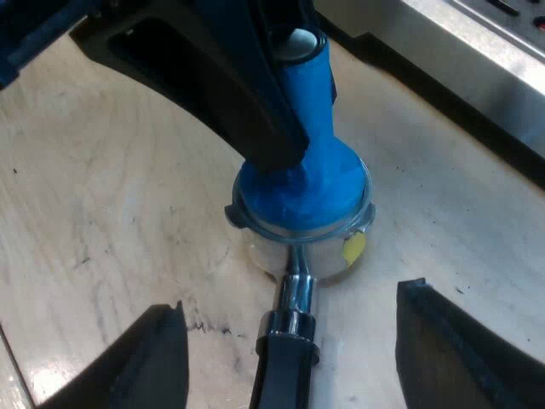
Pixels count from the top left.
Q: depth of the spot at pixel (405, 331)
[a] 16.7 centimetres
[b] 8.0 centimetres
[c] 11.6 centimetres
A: [c]
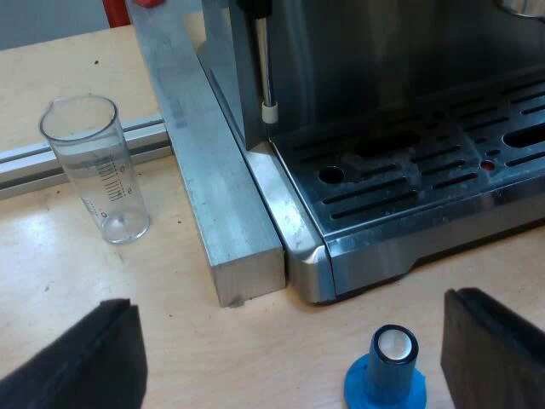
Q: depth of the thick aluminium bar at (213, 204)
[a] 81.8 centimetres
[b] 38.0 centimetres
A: [b]
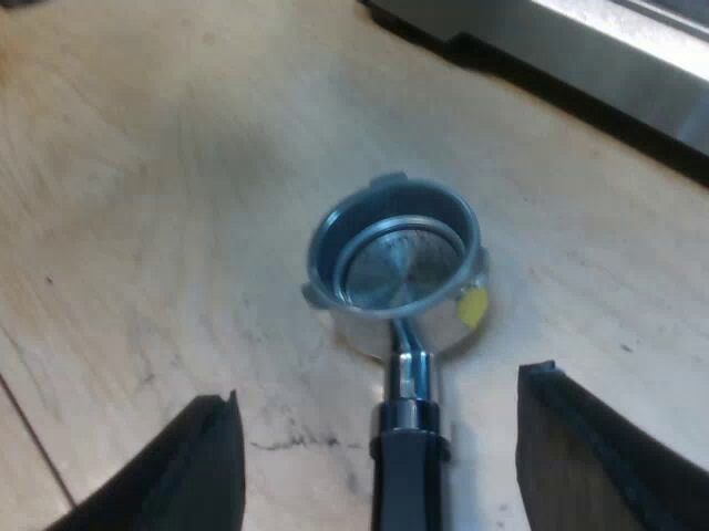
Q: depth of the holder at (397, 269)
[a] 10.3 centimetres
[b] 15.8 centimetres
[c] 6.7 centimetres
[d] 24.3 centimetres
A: [d]
